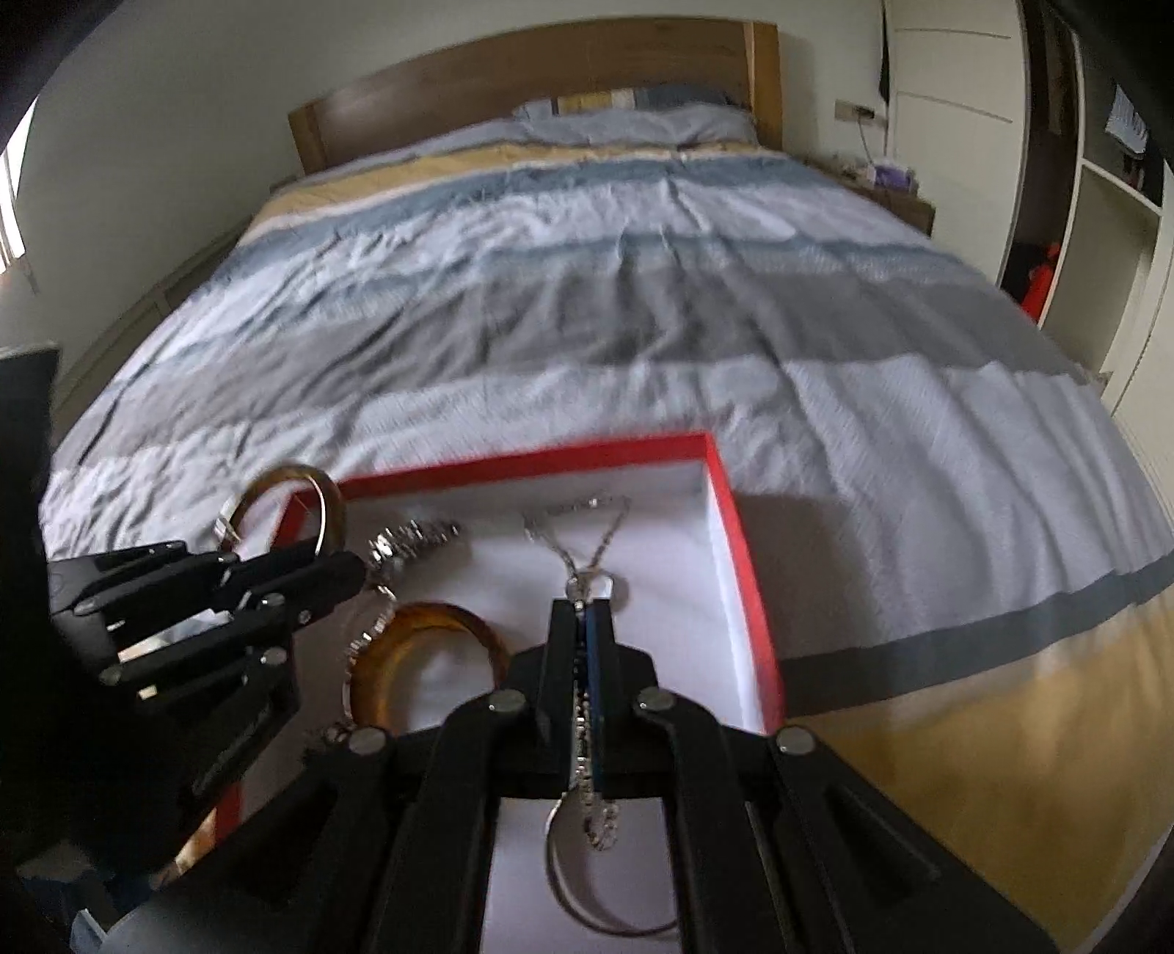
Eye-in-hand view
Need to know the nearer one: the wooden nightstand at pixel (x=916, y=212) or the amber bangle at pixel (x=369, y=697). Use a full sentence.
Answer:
Out of the wooden nightstand at pixel (x=916, y=212) and the amber bangle at pixel (x=369, y=697), closest to the camera is the amber bangle.
